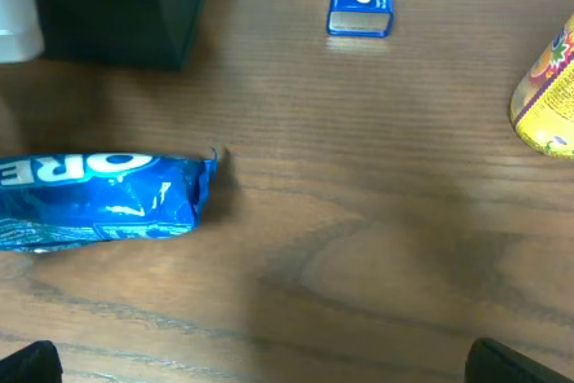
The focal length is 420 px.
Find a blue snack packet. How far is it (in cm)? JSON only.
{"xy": [42, 202], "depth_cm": 18.3}
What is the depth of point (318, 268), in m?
0.210
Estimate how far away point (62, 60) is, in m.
0.269
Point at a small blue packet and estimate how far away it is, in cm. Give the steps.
Location: (360, 16)
Edges: (329, 12), (392, 12)
Apparent size = 392 - 329 = 63 px
True size ≈ 3.7 cm
Depth = focal length · true size / apparent size = 420 · 3.7 / 63 = 24.7 cm
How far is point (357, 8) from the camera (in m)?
0.247
